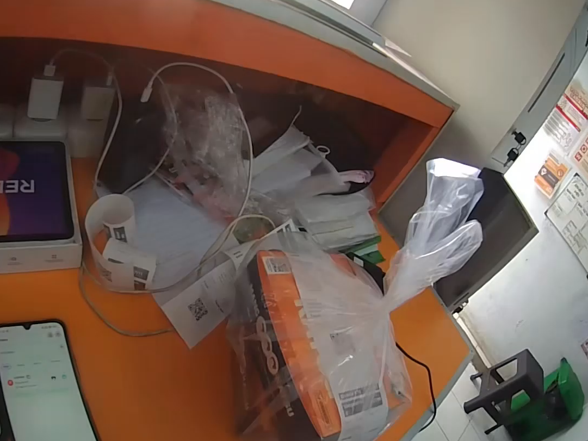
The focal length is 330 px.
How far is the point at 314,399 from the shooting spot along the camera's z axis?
22.1cm

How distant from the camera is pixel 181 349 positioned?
0.31m

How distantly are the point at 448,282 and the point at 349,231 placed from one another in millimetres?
399

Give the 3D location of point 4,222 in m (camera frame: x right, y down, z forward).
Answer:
(-0.284, 0.007, 0.239)

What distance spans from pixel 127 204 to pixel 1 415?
0.26 metres

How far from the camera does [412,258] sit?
22.3 cm

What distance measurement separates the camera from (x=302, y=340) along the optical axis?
0.26 m

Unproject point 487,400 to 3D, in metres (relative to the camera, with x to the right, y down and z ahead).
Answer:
(1.368, 1.223, 1.751)

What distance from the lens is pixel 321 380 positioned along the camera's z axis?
23.4 cm

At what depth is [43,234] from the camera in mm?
262

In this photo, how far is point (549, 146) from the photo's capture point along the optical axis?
1.88 metres

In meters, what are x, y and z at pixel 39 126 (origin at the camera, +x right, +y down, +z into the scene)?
(-0.344, -0.127, 0.344)

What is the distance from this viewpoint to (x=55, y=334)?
240 mm

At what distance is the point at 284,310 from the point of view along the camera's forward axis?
26.8 centimetres
